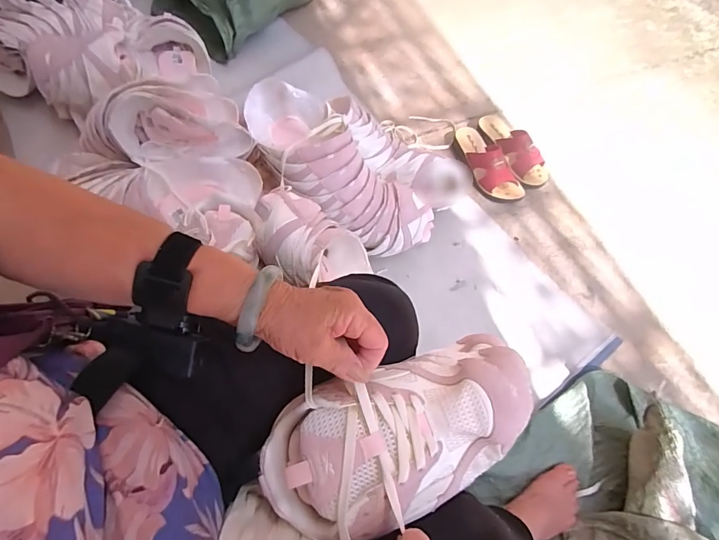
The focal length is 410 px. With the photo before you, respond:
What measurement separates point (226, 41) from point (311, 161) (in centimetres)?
59.0

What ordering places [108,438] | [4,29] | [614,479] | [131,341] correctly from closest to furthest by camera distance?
[108,438] < [131,341] < [614,479] < [4,29]

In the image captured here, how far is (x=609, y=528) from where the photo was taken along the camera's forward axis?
0.631 metres

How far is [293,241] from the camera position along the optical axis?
0.537m

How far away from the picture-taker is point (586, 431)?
0.708 meters

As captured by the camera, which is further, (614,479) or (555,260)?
(555,260)

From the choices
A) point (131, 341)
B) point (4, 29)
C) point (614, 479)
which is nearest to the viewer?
point (131, 341)

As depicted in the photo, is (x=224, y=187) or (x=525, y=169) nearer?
(x=224, y=187)

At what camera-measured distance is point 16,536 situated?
172 mm

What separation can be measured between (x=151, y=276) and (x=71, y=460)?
0.371ft

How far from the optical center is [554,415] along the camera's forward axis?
718 millimetres

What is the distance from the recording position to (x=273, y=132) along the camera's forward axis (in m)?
0.765

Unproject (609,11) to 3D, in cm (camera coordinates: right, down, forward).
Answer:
(79.7, -82.2, 129.8)

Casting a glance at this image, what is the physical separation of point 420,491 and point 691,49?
5.143 feet

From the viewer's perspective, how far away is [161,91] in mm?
684

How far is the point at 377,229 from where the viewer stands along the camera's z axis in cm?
76.0

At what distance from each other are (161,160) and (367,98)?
1.929 ft

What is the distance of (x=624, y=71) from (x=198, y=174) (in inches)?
49.27

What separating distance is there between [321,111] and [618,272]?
70.3 cm

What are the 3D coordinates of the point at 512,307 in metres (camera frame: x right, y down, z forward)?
(0.307, 0.076, 0.817)

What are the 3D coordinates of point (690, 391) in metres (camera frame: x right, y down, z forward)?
(0.629, 0.231, 0.774)

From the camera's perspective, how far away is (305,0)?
1.187m
